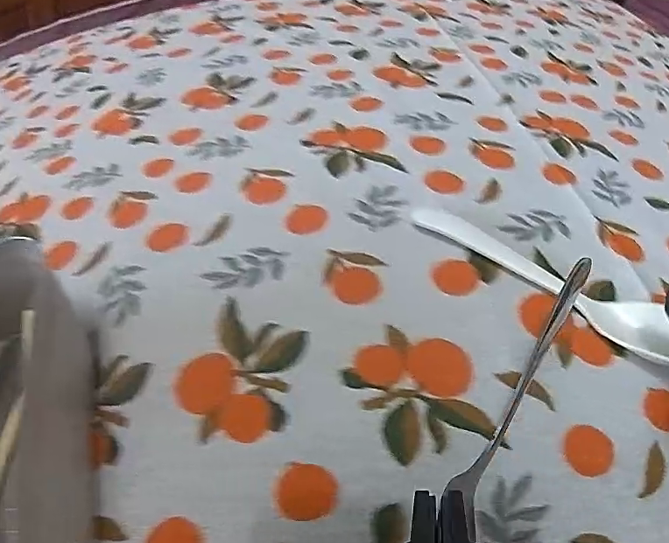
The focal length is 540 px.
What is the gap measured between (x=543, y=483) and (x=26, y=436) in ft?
0.549

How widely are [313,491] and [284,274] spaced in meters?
0.101

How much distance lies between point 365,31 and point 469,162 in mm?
227

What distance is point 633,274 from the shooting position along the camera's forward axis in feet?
0.759

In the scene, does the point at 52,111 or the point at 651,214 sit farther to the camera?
the point at 52,111

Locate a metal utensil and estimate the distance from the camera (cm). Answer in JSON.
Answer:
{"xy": [531, 373], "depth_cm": 19.1}

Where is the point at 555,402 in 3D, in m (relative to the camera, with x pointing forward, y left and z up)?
(0.185, -0.083, -0.048)

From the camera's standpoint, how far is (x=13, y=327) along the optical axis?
0.704ft

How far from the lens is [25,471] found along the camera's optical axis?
0.126 metres

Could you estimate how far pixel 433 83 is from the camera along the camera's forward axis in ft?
1.220

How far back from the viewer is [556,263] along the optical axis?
23.7cm

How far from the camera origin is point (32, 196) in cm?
30.6

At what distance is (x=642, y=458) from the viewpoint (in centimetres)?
16.5

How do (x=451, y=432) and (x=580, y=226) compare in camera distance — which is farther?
(x=580, y=226)

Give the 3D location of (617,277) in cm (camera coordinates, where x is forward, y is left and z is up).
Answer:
(23.1, -13.3, 0.1)

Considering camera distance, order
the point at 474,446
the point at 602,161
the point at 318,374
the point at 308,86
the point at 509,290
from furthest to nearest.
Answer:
the point at 308,86, the point at 602,161, the point at 509,290, the point at 318,374, the point at 474,446

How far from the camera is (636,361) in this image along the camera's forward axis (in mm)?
196

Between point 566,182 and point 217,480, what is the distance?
239 millimetres
